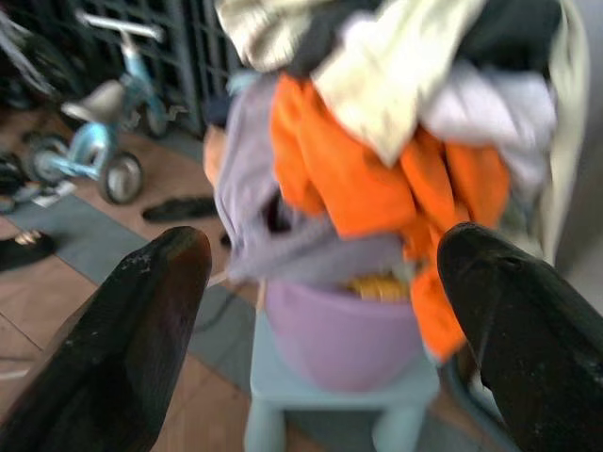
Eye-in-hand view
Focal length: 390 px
The camera sees pixel x=244, y=137 at a depth of 36.9 cm.
Pixel x=209, y=161 lies at roughly 47.1 cm from the camera.
The distance between the lens and pixel x=393, y=242 is 30.7 cm.
Between pixel x=485, y=275 and pixel x=216, y=398, the one closer to the camera is pixel x=485, y=275.
Pixel x=541, y=99 lies at roughly 24.7 cm from the camera.
The depth of pixel x=529, y=71 is 25.6 cm.
